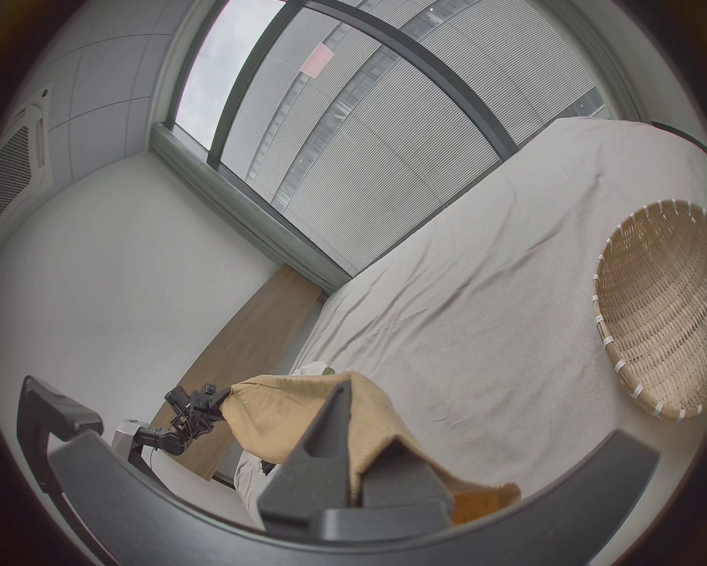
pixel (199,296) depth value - 103 centimeters
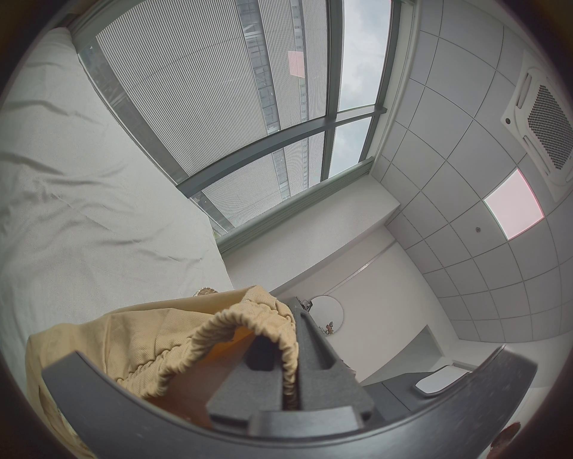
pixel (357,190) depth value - 235 centimeters
